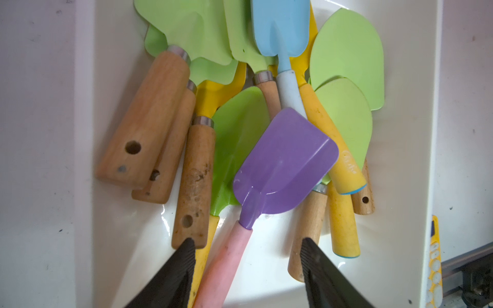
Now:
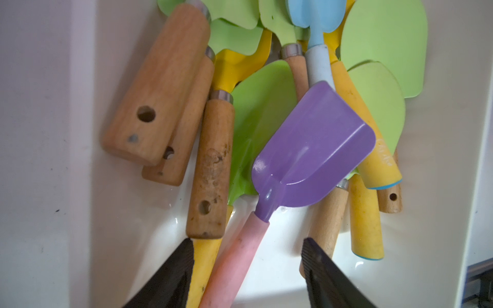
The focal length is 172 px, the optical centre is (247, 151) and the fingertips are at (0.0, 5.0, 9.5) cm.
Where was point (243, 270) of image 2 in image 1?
[230, 275]
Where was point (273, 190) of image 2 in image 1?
[254, 200]
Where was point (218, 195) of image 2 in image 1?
[199, 209]
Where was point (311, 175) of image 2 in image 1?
[286, 185]
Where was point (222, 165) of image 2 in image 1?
[203, 182]
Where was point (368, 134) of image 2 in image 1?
[332, 148]
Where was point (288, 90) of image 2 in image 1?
[262, 112]
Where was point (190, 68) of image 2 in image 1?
[171, 104]
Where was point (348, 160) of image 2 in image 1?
[318, 171]
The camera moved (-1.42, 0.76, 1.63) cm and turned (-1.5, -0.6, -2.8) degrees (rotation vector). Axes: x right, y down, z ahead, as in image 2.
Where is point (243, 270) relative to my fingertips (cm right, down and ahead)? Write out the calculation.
Match in image 1: (230, 275)
Lens distortion: small
Corrected for the turn = (230, 275) rotated by (1.5, 0.6, 2.8) degrees = (226, 267)
Disparity in x = 226 - 243 = -17 px
Pixels from centre = 226 - 247 = -21 px
Depth = (focal length * move right - pixels from centre * move ahead) / disparity = (172 * (-1.42) - (-21) * 1.63) / (-17) = (-244.24 - (-34.23)) / (-17) = -210.01 / (-17) = 12.4 cm
Right of the camera: about -0.3 cm
Down from the camera: about 8.0 cm
From the fingertips = (right, down, depth) - fingertips = (-0.3, 8.0, 12.4) - (0.0, 5.0, 9.5) = (-0.3, 3.0, 2.9) cm
Between the fingers? no
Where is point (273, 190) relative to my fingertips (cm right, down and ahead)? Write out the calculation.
Match in image 1: (254, 200)
Lens distortion: small
Corrected for the turn = (254, 200) rotated by (1.5, 0.6, 2.8) degrees = (253, 196)
Disparity in x = 253 - 273 = -20 px
Pixels from centre = 253 - 247 = 6 px
Depth = (focal length * move right - pixels from centre * move ahead) / disparity = (172 * (-1.42) - 6 * 1.63) / (-20) = (-244.24 - 9.78) / (-20) = -254.02 / (-20) = 12.7 cm
Right of the camera: about 1.9 cm
Down from the camera: about 2.7 cm
From the fingertips = (right, down, depth) - fingertips = (1.9, 2.7, 12.7) - (0.0, 5.0, 9.5) = (1.9, -2.3, 3.2) cm
Between the fingers? no
